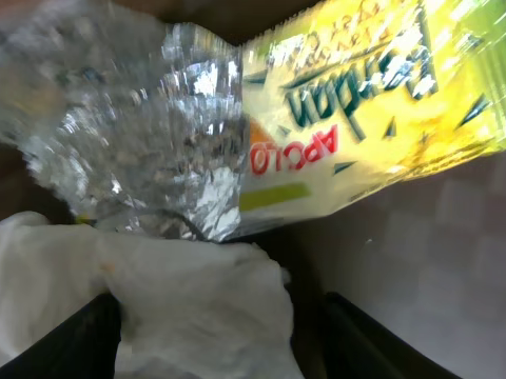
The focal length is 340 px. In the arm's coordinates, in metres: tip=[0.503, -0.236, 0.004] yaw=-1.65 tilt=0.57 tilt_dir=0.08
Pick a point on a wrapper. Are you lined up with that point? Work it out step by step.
Wrapper: at (392, 94)
Where the gripper would land: (215, 310)
Error right in the image: about 0.048 m
Error up in the image: about 0.060 m
Image right, in the arm's axes = (cos(yaw), sin(yaw)) = (cos(-1.65), sin(-1.65)) = (-0.079, -0.997)
Image up, in the arm's axes = (-sin(yaw), cos(yaw)) = (0.997, -0.079)
Move = error right * image right + error up * image up = 0.048 * (-0.079, -0.997) + 0.060 * (0.997, -0.079) = (0.056, -0.053) m
Goal = tip + move = (0.503, -0.236) + (0.056, -0.053) = (0.559, -0.289) m
Length of the move = sqrt(0.056^2 + (-0.053)^2) = 0.077 m
Lined up (within 0.02 m)? 0.077 >= 0.02, so no
